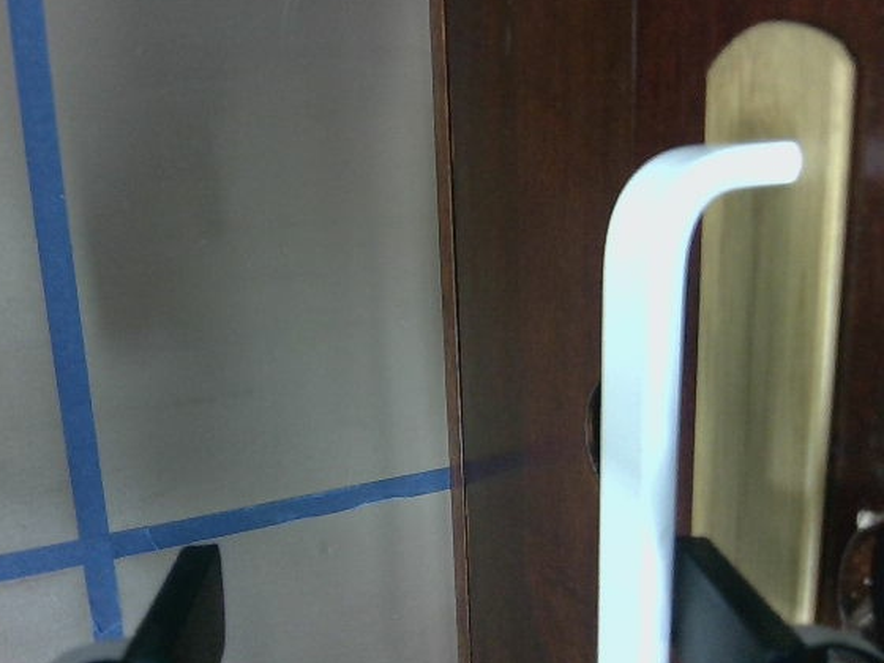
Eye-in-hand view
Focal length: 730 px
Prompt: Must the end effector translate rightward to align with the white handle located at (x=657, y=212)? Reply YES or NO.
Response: YES

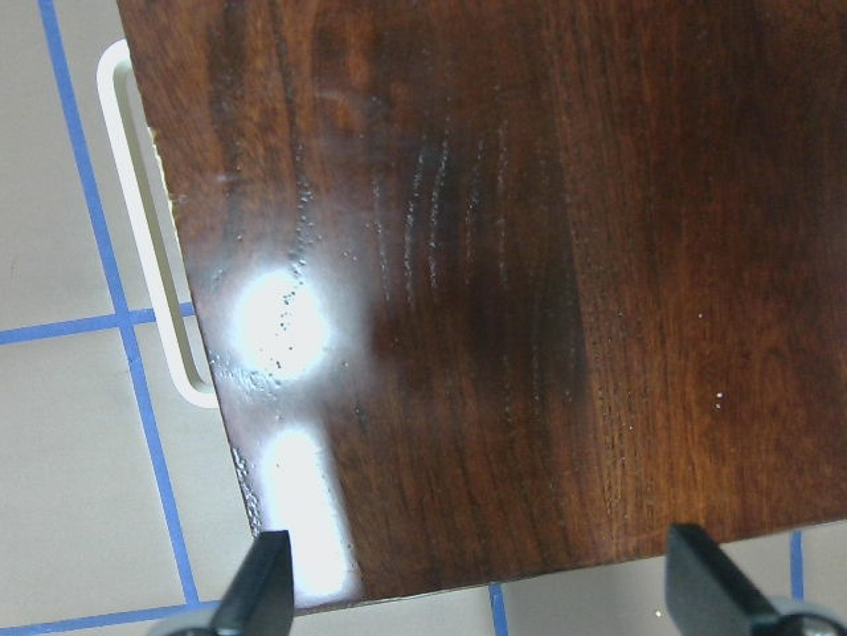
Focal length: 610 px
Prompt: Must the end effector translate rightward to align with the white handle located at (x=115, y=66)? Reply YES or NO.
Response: NO

